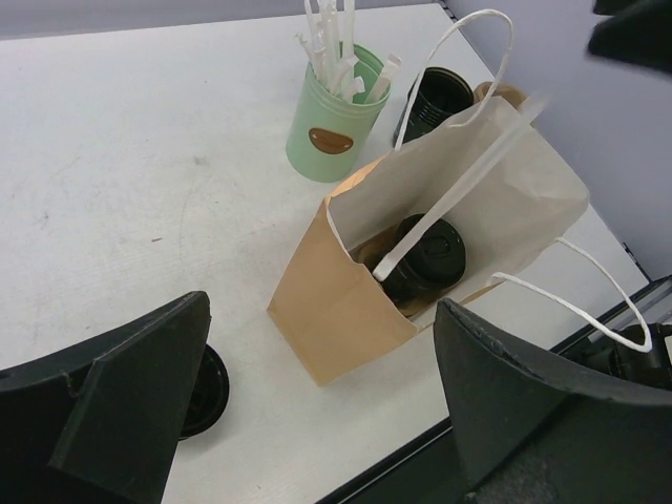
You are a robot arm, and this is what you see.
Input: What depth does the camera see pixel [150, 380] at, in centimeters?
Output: 10.4 cm or so.
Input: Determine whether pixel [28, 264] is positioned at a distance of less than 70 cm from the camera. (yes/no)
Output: Yes
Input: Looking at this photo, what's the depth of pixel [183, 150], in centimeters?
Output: I'd say 56.1 cm.
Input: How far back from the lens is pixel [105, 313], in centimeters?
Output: Around 45.0 cm.
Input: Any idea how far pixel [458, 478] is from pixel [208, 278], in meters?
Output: Approximately 0.379 m.
